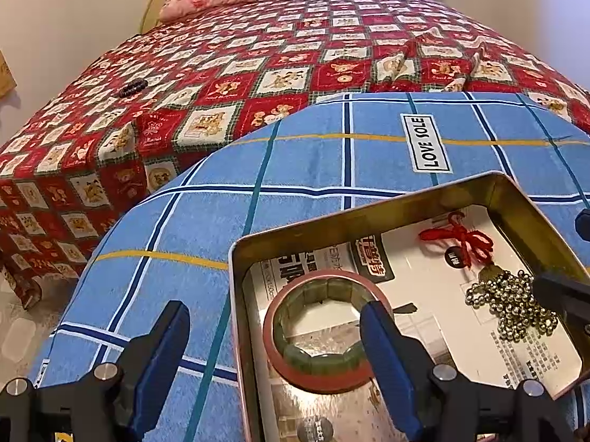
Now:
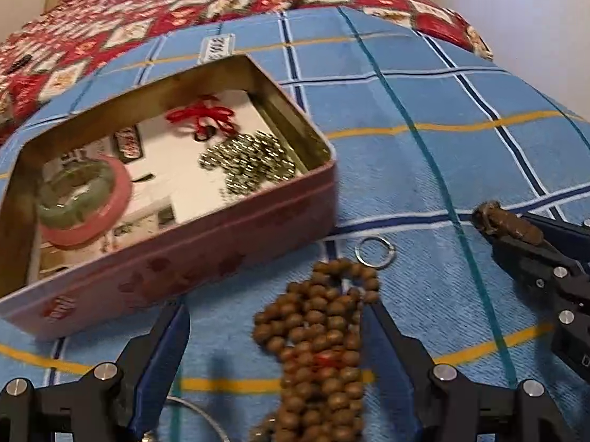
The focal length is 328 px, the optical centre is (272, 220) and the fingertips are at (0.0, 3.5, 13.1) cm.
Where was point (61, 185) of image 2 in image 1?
[294, 304]
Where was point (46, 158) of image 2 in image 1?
[259, 258]
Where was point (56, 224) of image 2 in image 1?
[321, 372]
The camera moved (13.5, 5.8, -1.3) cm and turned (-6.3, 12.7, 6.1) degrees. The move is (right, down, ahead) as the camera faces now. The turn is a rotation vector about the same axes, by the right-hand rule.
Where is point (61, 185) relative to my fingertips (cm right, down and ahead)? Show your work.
Same point in image 1: (294, 304)
Lens distortion: too large to triangulate
Depth: about 21.2 cm
Right of the camera: about -16.2 cm
Down from the camera: about -2.7 cm
Offset = (right, down, depth) - fingertips = (-16.2, -2.7, 21.2) - (0.0, 3.5, 13.1) = (-16.2, -6.2, 8.1) cm
Between the fingers? no
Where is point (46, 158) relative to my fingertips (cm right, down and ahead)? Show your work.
Same point in image 1: (259, 258)
Lens distortion: too large to triangulate
Depth: about 22.5 cm
Right of the camera: about -19.1 cm
Down from the camera: about -5.3 cm
Offset = (right, down, depth) - fingertips = (-19.1, -5.3, 22.5) - (0.0, 3.5, 13.1) = (-19.1, -8.8, 9.4) cm
Between the fingers? no
